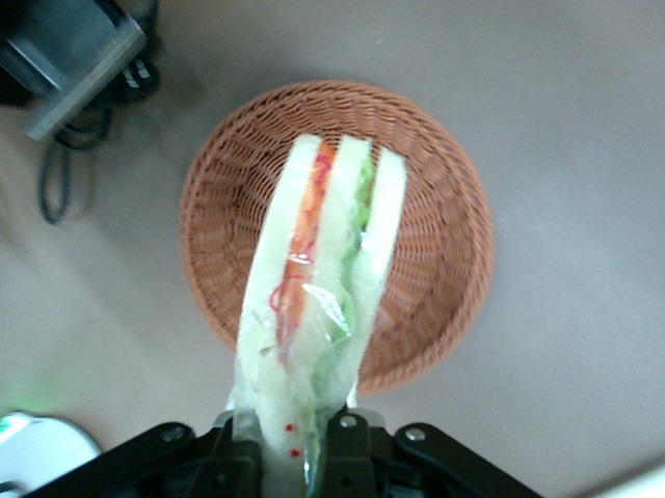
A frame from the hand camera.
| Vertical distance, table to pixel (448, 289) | 28 mm. |
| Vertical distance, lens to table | 404 mm. |
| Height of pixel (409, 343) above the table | 32 mm. |
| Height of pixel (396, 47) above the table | 0 mm. |
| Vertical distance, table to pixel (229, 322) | 41 mm. |
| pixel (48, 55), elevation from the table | 65 mm. |
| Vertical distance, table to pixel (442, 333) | 50 mm. |
